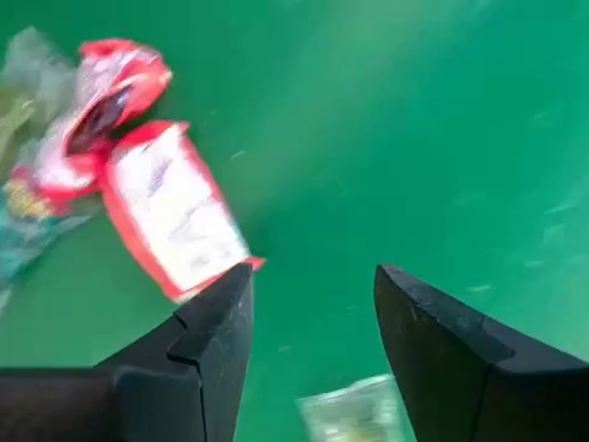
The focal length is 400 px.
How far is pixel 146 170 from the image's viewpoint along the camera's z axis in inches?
5.87

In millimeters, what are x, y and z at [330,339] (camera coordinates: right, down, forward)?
(16, 51, 173)

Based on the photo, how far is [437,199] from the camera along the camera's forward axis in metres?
0.180

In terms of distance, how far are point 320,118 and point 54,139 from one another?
0.348 ft

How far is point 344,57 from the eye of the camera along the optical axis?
0.178 meters

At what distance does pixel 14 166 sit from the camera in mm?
151

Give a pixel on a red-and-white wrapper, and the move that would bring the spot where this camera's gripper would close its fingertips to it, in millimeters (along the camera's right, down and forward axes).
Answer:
[172, 214], offset (-55, -20, 41)

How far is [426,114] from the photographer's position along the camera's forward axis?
7.11 inches

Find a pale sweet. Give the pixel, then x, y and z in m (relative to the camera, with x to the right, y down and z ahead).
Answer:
(356, 411), at (0.026, 0.081, 0.170)

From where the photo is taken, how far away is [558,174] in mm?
185

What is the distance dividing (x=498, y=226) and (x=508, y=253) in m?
0.013

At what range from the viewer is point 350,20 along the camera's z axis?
0.588ft

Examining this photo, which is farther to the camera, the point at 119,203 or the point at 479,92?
the point at 479,92

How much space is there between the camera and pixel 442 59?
0.598 ft

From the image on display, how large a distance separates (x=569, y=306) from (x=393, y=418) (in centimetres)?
9.6

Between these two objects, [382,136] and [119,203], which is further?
[382,136]

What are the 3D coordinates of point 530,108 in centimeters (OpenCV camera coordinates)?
(10.9, -5.2, 18.5)

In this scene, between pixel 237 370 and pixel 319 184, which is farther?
pixel 319 184

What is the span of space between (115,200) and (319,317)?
0.095 metres
